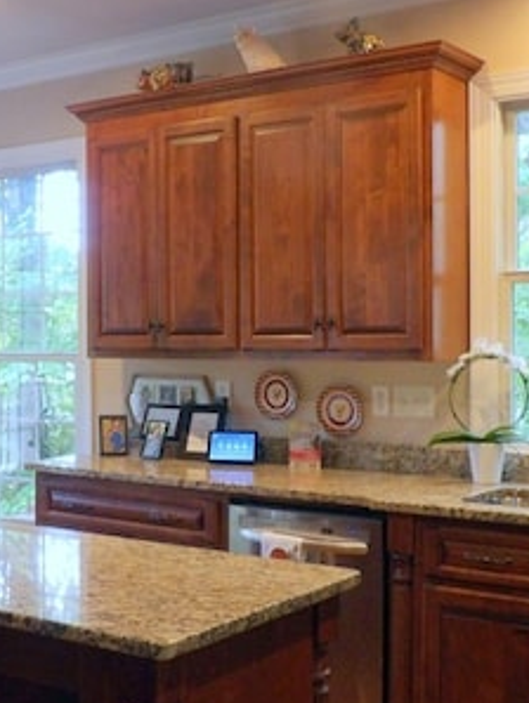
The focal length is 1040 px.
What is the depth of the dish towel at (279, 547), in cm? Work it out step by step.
Edges: (258, 543), (304, 547)
Actual size ≈ 14.6 cm
Size in the image = √((304 - 258)² + (547 - 543)²) = 46 px
Depth = focal length × actual size / size in the image = 1040 × 14.6 / 46 = 330.1 cm
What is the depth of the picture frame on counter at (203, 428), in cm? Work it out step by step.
Edges: (206, 403), (206, 458)
Actual size ≈ 22.8 cm
Size in the image = 458 - 403 = 55 px
Depth = focal length × actual size / size in the image = 1040 × 22.8 / 55 = 431.1 cm
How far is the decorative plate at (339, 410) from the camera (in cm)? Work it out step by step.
Edges: (339, 385), (339, 435)
Actual size ≈ 19.5 cm
Size in the image = 435 - 385 = 50 px
Depth = focal length × actual size / size in the image = 1040 × 19.5 / 50 = 405.6 cm
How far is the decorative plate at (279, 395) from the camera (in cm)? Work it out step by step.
Edges: (276, 370), (276, 420)
Actual size ≈ 20.1 cm
Size in the image = 420 - 370 = 50 px
Depth = focal length × actual size / size in the image = 1040 × 20.1 / 50 = 418.1 cm
